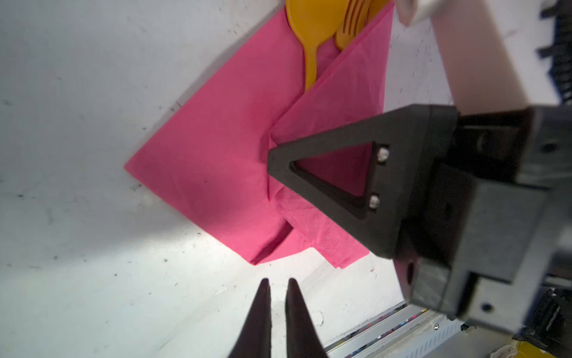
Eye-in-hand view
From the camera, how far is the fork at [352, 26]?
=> The distance between the lens and the fork at [352, 26] is 136 mm.
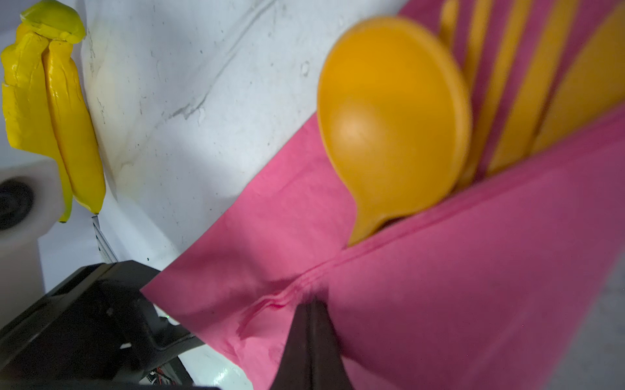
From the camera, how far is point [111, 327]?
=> The distance between the lens and point [111, 327] is 128 mm.
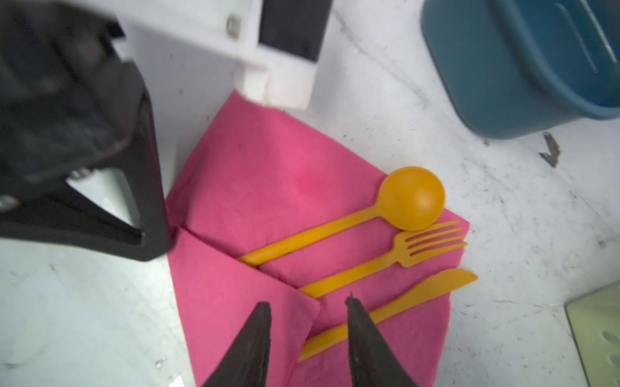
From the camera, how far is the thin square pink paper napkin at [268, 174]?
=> The distance between the lens and the thin square pink paper napkin at [268, 174] is 145 mm.
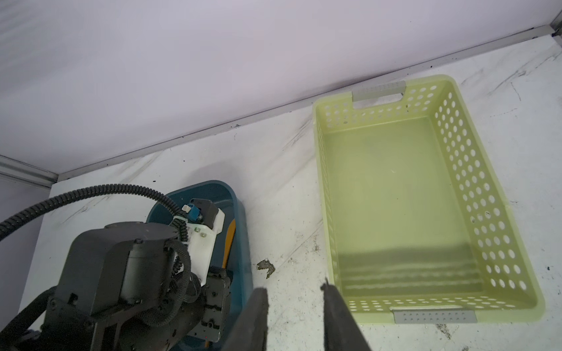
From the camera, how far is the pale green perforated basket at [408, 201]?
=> The distance between the lens and the pale green perforated basket at [408, 201] is 346 mm.
